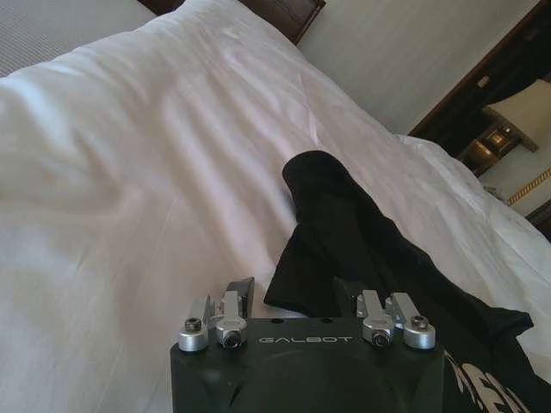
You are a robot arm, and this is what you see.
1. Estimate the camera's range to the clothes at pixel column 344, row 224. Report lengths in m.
0.270
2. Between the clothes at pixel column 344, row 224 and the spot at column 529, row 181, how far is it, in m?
2.486
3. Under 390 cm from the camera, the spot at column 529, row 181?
yes
